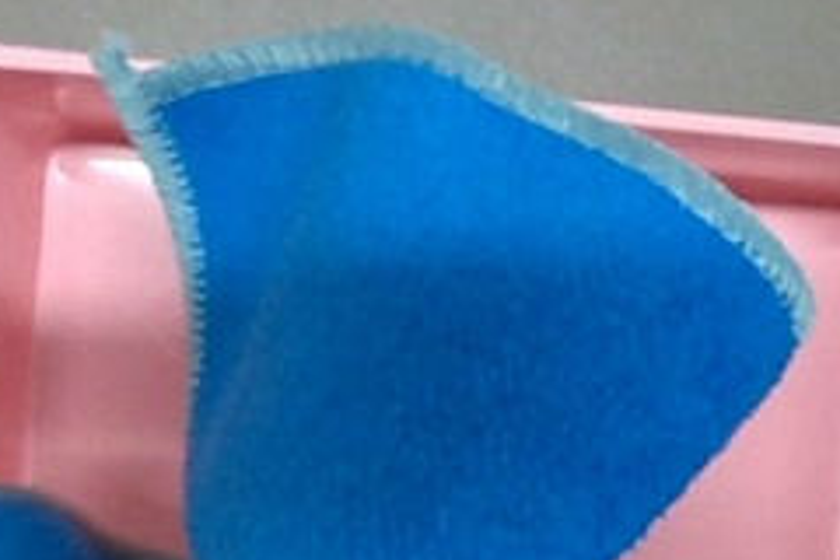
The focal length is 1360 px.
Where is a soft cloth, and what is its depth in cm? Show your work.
Position in the image: (488, 323)
Edges: (191, 460), (796, 345)
Size in the image = sqrt((796 - 191)**2 + (460 - 345)**2) = 616 px
Actual size ~ 6.7 cm
Distance = focal length * actual size / size in the image = 1360 * 6.7 / 616 = 14.8 cm
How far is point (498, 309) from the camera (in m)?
0.14
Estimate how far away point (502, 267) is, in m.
0.15
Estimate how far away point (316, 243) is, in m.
0.15
